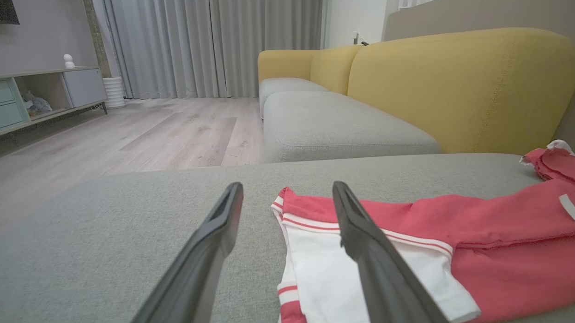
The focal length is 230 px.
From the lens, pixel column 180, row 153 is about 142 cm away.
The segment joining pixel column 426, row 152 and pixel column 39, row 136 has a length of 260 cm.
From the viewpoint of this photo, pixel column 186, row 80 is 324 cm away.
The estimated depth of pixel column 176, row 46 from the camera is 305 cm.
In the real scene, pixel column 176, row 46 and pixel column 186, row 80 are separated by 45 cm, point to point.
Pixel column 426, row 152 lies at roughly 70 cm from the camera.
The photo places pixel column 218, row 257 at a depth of 7 cm.
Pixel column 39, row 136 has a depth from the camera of 168 cm.
